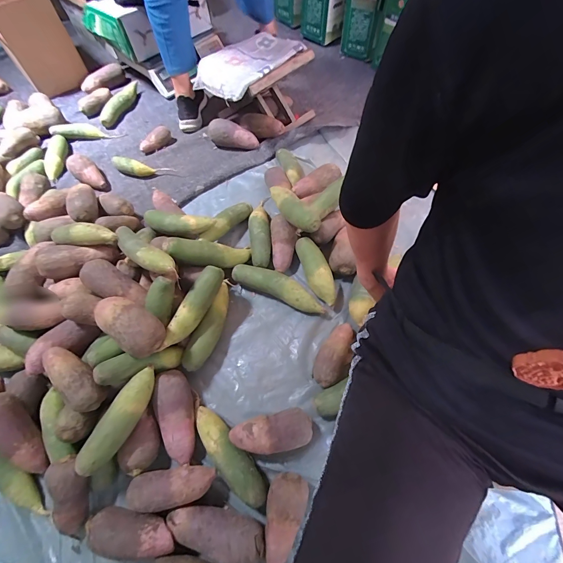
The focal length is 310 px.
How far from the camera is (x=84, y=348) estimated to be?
0.662m

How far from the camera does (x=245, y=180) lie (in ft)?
3.254

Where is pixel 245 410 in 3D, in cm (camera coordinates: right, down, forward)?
(-7.8, 27.9, 65.4)

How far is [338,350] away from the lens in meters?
0.650

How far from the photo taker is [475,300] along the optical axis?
0.259 meters

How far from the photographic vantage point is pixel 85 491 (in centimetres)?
54.5

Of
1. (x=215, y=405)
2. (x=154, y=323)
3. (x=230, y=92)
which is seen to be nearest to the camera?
(x=154, y=323)

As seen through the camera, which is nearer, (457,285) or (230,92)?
(457,285)

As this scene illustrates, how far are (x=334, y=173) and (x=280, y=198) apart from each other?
21.4 cm

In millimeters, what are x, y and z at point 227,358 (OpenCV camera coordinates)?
(-126, 180, 709)

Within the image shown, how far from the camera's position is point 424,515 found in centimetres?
29.8

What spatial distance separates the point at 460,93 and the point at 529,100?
0.098ft

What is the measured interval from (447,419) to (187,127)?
1151mm

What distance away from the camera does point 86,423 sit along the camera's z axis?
0.585m

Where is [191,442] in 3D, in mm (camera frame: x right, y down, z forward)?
(-179, 321, 599)

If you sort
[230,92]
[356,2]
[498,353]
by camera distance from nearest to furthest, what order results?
[498,353]
[230,92]
[356,2]

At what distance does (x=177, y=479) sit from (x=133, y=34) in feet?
4.431

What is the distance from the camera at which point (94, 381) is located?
56.3 cm

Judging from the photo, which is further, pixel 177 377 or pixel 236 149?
pixel 236 149

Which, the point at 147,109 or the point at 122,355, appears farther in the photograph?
the point at 147,109

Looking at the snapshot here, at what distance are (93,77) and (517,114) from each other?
154.1 centimetres

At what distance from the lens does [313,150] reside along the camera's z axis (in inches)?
40.84

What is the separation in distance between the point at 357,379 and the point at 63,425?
1.839ft
